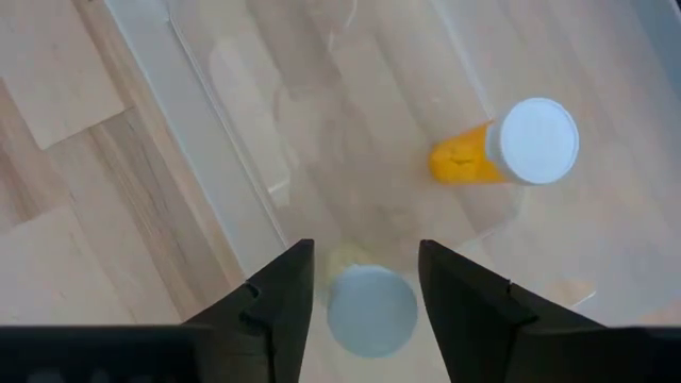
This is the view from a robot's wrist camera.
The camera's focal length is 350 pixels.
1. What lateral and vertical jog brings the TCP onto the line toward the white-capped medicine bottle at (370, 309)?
left by 0.2 cm, down by 0.4 cm
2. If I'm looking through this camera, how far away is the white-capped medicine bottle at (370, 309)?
~9.0 cm
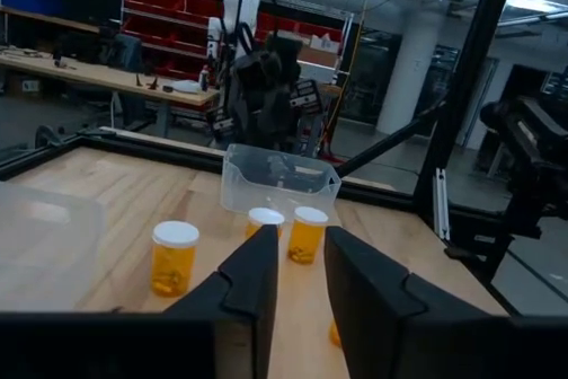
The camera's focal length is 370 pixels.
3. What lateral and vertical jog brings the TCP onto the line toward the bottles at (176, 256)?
left by 10.4 cm, down by 13.5 cm
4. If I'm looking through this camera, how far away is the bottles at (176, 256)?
~35.6 cm
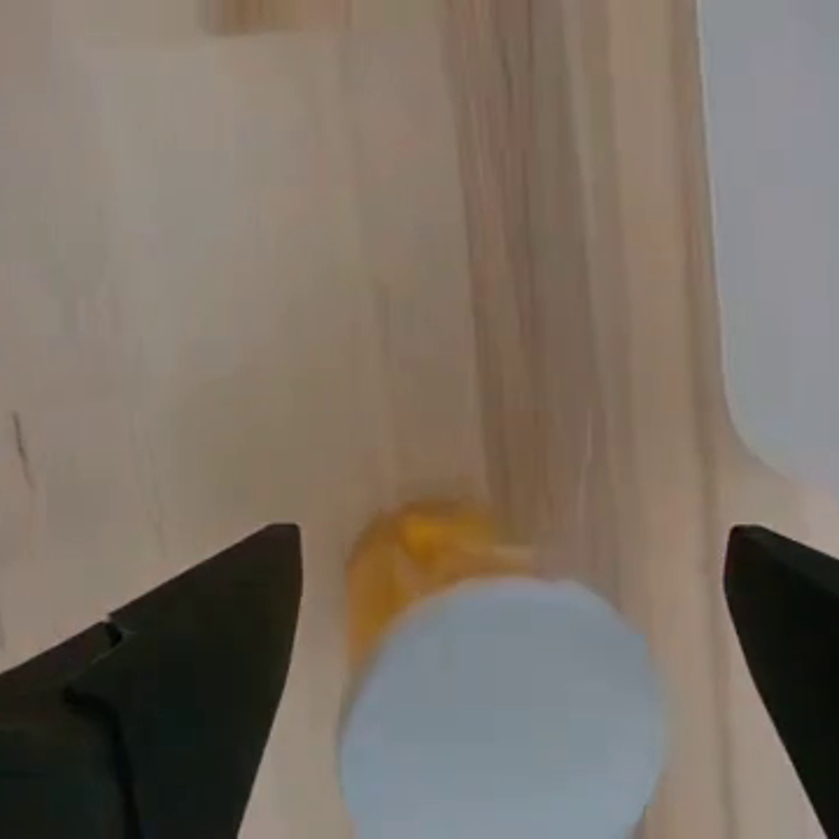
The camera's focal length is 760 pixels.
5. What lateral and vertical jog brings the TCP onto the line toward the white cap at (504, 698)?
left by 0.5 cm, down by 0.0 cm
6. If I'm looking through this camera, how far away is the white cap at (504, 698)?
~8.1 cm
